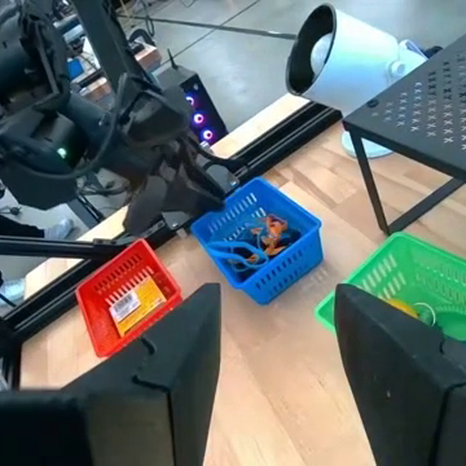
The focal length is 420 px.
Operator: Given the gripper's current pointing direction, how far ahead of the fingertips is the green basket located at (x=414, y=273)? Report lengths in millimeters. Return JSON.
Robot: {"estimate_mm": 260}
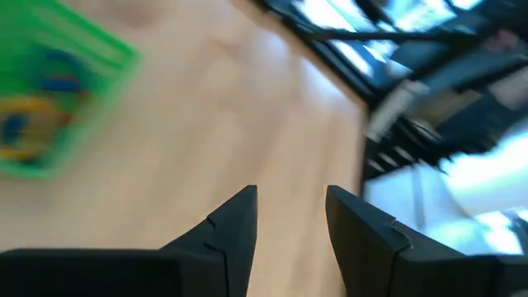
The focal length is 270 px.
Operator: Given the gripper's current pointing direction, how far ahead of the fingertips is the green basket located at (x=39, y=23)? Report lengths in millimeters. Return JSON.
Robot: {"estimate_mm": 181}
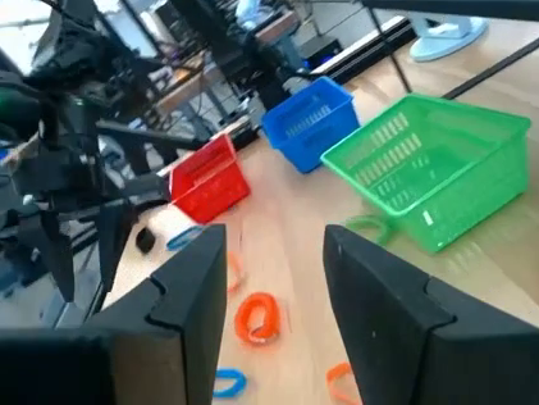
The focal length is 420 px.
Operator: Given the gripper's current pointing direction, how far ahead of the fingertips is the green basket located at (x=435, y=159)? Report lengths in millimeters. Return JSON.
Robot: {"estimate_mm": 278}
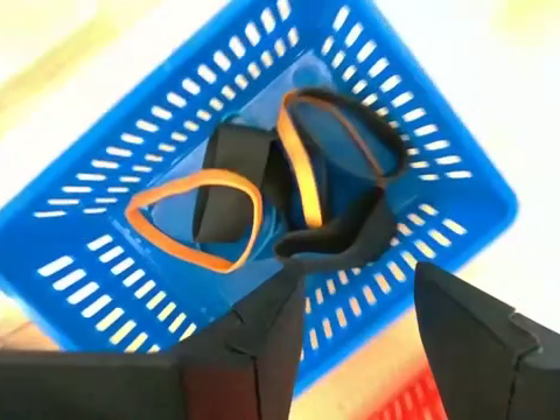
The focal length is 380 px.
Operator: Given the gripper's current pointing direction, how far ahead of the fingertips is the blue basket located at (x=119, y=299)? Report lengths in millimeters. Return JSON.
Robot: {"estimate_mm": 37}
